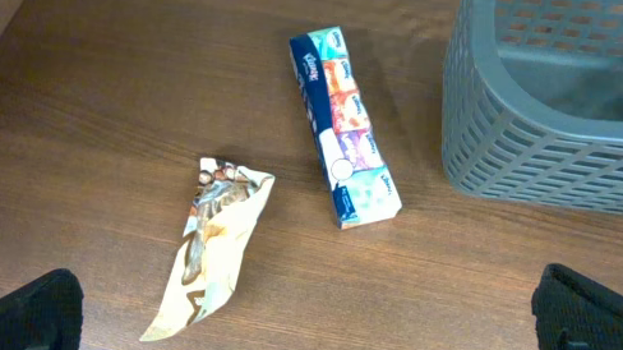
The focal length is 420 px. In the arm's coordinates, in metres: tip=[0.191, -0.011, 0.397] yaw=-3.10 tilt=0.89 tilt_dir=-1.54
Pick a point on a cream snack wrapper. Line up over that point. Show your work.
Cream snack wrapper: pixel (234, 187)
Where the gripper would land: (320, 328)
Gap right in the picture ≈ -0.102 m
Gap up in the picture ≈ 0.147 m
Picture right, in the arm's axes = (cos(yaw), sin(yaw)) = (cos(-3.10), sin(-3.10)) = (-0.999, -0.042)
Picture up, in the arm's axes = (-sin(yaw), cos(yaw)) = (0.042, -0.999)
Move = gap right · picture right + gap up · picture up = -0.102 · (-0.999, -0.042) + 0.147 · (0.042, -0.999) = (0.108, -0.143) m
Goal = tip + move = (0.191, -0.011) + (0.108, -0.143) = (0.299, -0.154) m
Length of the move = √(0.108² + (-0.143)²) = 0.179 m
Lined up before moving (within 0.02 m)? 0.179 ≥ 0.02, so no
